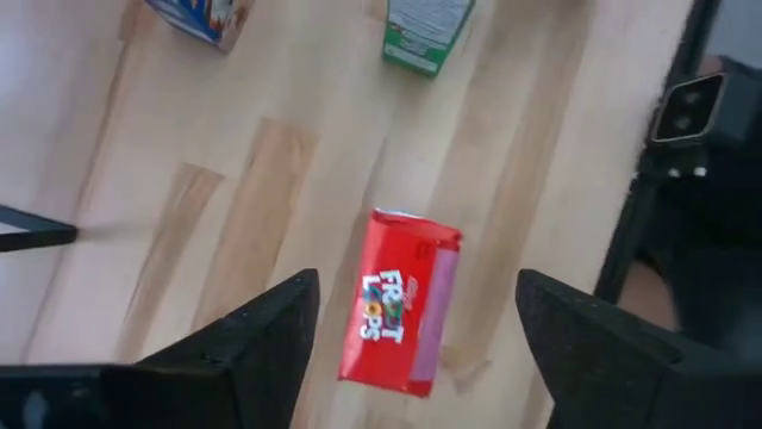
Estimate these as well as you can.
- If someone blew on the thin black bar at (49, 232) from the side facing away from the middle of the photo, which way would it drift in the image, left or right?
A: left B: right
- B
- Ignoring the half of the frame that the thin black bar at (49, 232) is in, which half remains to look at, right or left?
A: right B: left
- A
